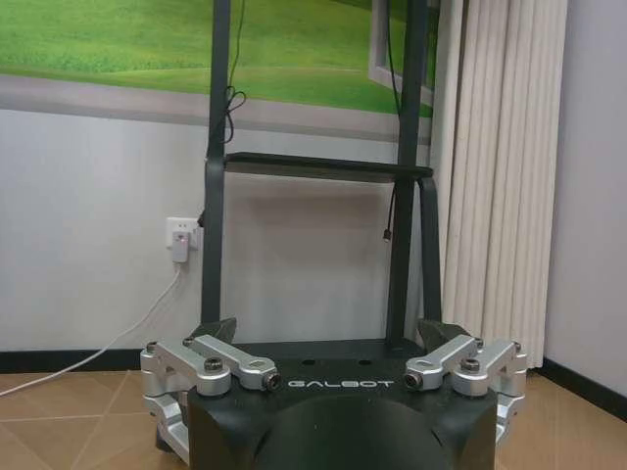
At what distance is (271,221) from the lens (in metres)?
0.884

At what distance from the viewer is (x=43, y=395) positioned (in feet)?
2.337

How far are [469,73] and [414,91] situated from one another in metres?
0.145

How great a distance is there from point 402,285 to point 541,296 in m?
0.396

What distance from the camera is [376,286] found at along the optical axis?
951 mm

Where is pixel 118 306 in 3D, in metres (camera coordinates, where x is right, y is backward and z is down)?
(-0.473, -0.825, 0.213)

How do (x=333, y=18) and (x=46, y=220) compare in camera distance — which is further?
(x=333, y=18)

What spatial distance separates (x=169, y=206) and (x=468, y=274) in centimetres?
76.8

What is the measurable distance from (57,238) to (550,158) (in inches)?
49.05

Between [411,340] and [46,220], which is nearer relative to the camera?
[46,220]

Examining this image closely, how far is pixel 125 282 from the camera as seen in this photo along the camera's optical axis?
82.5cm

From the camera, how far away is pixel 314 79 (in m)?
0.875

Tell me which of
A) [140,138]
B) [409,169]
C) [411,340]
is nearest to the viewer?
[409,169]

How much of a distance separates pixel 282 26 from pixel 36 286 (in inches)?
33.95

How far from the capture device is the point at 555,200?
917mm

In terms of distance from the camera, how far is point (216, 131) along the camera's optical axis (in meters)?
0.731

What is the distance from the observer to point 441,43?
873 millimetres

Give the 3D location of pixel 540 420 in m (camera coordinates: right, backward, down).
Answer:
(0.507, -0.741, 0.445)

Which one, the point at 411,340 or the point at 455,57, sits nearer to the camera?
the point at 455,57

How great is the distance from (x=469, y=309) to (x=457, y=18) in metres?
0.733

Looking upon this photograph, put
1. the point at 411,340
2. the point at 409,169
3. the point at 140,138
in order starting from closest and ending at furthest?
the point at 409,169 < the point at 140,138 < the point at 411,340

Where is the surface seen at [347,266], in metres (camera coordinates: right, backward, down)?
(0.099, -0.931, 0.127)

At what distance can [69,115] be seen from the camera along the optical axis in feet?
2.546
